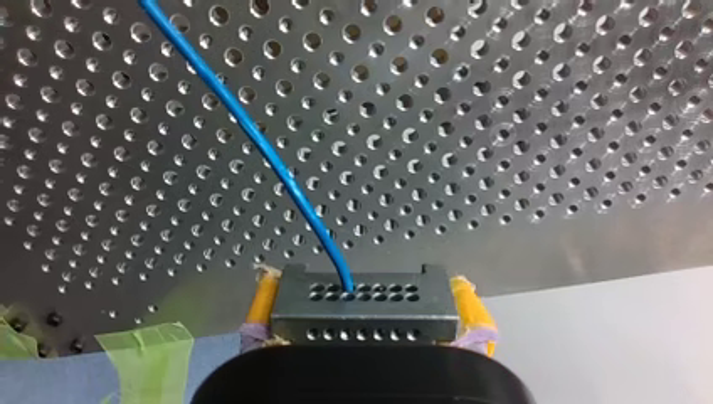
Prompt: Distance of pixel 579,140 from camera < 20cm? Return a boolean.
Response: False

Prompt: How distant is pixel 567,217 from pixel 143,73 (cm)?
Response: 25.6

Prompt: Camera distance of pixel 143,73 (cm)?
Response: 25.7

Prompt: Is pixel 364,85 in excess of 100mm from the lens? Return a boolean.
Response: True

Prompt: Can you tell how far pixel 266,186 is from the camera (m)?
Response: 0.299

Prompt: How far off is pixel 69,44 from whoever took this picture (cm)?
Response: 24.9

